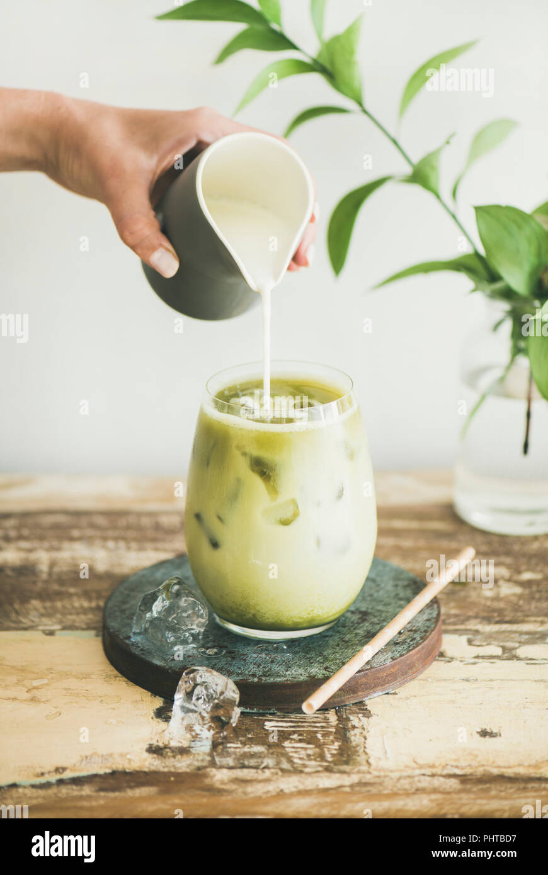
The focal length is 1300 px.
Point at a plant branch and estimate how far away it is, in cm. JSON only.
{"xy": [383, 130], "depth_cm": 78.8}
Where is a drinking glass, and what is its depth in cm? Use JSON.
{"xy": [280, 500], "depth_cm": 62.5}
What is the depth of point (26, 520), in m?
0.845
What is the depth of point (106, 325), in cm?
91.6
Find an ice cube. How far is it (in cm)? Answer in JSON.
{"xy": [203, 706], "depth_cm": 61.6}
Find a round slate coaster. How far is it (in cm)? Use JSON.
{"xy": [289, 658], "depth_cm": 64.5}
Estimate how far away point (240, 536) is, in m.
0.632
